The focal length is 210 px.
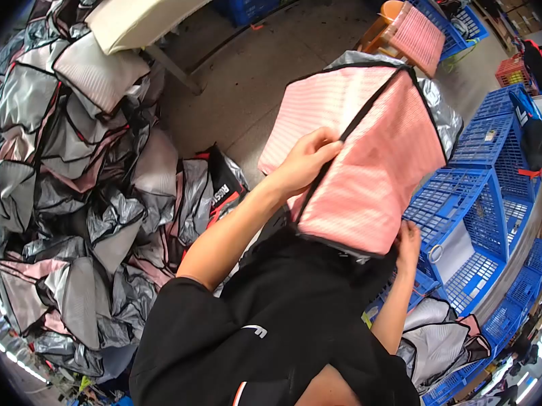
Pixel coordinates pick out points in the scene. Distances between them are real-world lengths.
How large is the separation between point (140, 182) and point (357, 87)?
2.767 feet

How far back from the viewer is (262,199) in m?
0.334

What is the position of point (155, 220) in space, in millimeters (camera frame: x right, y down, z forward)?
(-531, 79, 848)

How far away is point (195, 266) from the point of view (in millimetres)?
319

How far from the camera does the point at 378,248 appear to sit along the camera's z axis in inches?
14.67

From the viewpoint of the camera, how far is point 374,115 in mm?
276

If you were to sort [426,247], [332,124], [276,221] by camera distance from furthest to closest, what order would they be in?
[426,247] > [276,221] > [332,124]

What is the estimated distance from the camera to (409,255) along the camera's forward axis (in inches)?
16.57

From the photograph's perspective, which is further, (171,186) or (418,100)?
(171,186)

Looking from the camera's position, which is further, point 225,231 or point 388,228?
point 388,228

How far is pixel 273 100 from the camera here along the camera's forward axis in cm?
103.9

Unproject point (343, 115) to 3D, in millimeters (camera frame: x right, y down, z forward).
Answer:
(137, -167, 351)

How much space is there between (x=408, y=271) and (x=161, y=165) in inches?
39.04

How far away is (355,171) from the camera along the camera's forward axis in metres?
0.318

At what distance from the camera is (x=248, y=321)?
23.8 centimetres

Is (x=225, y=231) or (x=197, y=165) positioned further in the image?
(x=197, y=165)

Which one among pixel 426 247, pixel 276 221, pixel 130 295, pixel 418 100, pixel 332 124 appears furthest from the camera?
pixel 130 295

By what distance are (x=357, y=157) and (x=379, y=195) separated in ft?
0.296

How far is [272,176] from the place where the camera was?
0.330 metres

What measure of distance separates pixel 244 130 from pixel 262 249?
79.3 cm

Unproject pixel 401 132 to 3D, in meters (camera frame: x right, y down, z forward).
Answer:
(0.239, -0.130, 0.310)

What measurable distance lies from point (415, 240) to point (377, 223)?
209 mm

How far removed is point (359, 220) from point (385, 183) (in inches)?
3.68
